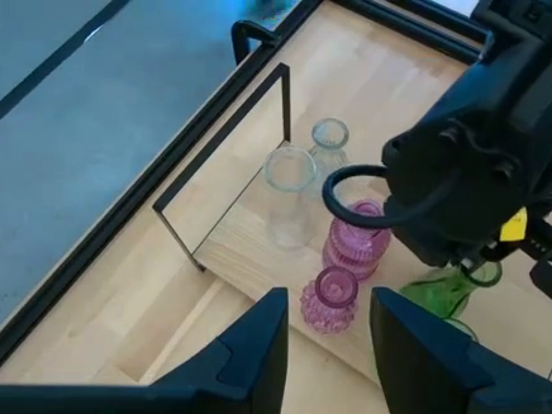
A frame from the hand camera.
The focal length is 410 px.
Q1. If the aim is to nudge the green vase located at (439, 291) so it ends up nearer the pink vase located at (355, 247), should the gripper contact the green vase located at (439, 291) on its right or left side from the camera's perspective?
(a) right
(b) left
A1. a

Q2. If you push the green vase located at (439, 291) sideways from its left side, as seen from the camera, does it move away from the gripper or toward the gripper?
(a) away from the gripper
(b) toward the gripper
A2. a

